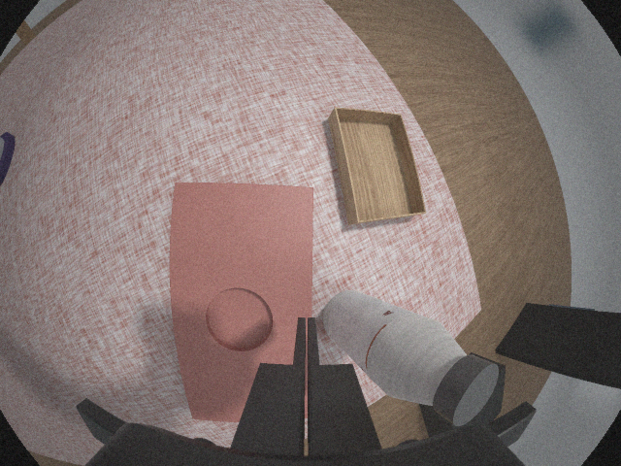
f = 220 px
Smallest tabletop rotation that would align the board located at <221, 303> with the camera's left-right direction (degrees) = 89
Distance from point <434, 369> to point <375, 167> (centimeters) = 18
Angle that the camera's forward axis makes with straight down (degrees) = 14
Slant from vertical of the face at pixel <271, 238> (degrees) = 90
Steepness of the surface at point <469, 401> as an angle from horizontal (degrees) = 0
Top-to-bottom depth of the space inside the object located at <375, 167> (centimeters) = 2
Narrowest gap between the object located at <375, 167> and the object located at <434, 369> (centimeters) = 6
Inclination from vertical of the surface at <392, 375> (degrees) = 22
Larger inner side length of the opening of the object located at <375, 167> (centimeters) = 10
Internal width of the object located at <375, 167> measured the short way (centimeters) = 7
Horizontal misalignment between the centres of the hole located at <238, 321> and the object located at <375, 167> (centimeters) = 18
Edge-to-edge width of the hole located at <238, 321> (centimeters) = 5
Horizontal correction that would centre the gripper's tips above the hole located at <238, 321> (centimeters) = 4
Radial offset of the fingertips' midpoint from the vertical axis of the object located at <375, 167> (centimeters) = 15
